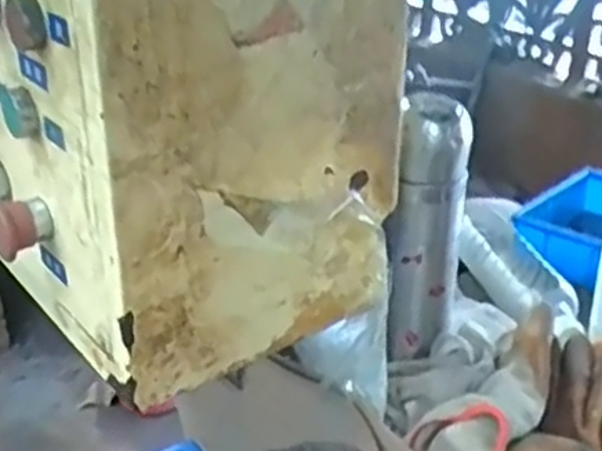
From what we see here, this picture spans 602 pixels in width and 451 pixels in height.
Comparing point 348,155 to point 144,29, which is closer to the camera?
point 144,29

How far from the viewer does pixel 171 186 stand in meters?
0.45

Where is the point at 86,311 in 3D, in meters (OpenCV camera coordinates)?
(-0.131, 0.052, 0.526)

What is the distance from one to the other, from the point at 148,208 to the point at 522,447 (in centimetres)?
30.6

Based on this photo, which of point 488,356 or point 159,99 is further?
point 488,356

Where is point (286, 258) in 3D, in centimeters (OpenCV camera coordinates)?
(-0.9, 2.0, 52.6)

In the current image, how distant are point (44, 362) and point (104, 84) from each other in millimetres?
1925

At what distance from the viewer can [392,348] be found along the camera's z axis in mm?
701

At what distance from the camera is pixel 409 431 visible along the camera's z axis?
0.66 meters

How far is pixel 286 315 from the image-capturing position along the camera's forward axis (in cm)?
54.9

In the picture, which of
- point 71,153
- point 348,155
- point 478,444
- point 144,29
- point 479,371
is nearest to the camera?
point 144,29

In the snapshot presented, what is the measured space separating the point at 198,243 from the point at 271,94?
9.2 centimetres

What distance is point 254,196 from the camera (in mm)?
493

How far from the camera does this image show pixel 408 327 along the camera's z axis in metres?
0.70

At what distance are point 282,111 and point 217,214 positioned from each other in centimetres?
6.8

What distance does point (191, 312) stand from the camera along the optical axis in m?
0.50

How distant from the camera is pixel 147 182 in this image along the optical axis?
442 millimetres

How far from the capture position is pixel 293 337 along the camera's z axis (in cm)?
56.4

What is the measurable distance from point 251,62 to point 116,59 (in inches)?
3.04

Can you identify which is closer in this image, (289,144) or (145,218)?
(145,218)

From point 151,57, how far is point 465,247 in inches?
22.48

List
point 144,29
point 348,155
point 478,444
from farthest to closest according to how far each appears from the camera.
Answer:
point 478,444, point 348,155, point 144,29

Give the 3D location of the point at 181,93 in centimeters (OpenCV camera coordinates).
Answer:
(-6.0, -6.7, 43.3)
